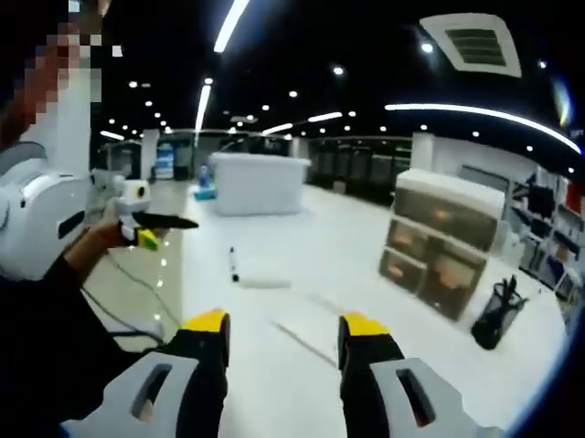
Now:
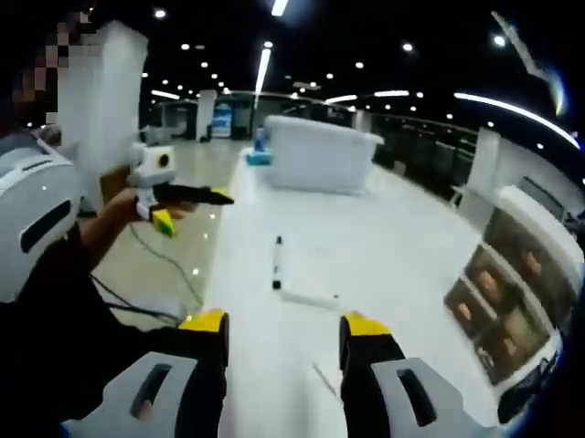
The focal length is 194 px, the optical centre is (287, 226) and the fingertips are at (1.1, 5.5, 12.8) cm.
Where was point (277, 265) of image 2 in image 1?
[234, 266]
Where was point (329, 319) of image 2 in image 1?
[285, 296]
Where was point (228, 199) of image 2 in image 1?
[193, 223]
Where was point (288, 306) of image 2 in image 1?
[248, 291]
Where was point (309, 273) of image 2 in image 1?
[260, 267]
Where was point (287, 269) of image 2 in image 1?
[242, 267]
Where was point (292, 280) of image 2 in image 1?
[247, 272]
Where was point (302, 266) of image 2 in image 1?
[256, 265]
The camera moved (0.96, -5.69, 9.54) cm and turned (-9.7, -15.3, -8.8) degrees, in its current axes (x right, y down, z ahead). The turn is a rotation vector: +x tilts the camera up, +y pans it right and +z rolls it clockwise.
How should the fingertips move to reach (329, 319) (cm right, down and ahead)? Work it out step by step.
Match in image 1: (285, 296)
Lens distortion: too large to triangulate
Estimated depth ≈ 23.9 cm
Right of the camera ≈ 5.7 cm
Down from the camera ≈ 12.8 cm
From the fingertips = (right, down, depth) - fingertips = (5.7, 12.8, 23.9) - (1.1, 5.5, 12.8) = (4.6, 7.3, 11.1) cm
Would closing now pinch that exact spot? no
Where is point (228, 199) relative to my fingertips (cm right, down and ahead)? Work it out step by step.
Match in image 1: (193, 223)
Lens distortion: too large to triangulate
Estimated depth ≈ 33.1 cm
Right of the camera ≈ -10.6 cm
Down from the camera ≈ -4.8 cm
From the fingertips = (right, down, depth) - fingertips = (-10.6, -4.8, 33.1) - (1.1, 5.5, 12.8) = (-11.7, -10.3, 20.3) cm
Would closing now pinch that exact spot? no
